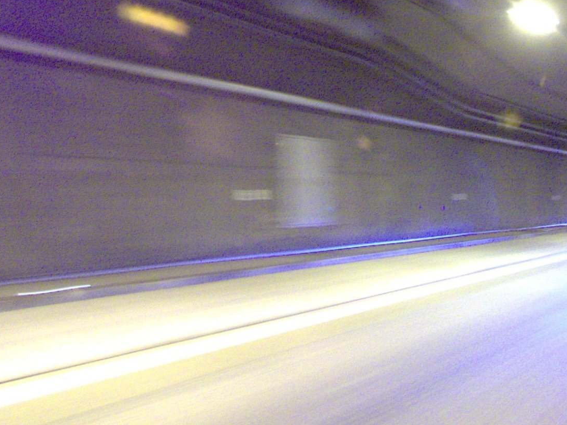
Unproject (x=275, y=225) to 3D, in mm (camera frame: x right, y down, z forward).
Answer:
(-202, 278, 11531)

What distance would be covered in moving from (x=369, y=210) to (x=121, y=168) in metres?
7.75

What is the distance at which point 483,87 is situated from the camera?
684 inches

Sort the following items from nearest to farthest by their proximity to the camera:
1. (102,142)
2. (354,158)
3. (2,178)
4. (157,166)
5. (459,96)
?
(2,178), (102,142), (157,166), (354,158), (459,96)

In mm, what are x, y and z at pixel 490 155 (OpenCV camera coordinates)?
(7664, -2094, 20474)

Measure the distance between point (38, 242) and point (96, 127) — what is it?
6.71 ft

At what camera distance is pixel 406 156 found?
15884mm

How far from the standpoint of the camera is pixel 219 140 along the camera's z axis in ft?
33.7

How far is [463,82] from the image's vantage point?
1745 centimetres

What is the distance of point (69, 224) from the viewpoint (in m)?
7.81

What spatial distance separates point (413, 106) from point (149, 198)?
9960mm

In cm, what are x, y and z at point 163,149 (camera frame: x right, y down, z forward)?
(-221, -110, 920)

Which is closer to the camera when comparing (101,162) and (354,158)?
(101,162)

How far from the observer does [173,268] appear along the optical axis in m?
8.91

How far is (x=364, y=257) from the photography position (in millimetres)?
12238

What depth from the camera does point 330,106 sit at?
1261cm

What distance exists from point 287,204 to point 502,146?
12874 mm

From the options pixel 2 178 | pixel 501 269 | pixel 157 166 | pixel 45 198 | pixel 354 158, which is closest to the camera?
pixel 2 178

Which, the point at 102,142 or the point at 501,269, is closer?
the point at 102,142

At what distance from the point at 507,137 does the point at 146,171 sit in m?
16.1

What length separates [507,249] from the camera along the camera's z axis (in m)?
14.9

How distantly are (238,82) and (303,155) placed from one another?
2.77 metres

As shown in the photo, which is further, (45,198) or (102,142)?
(102,142)
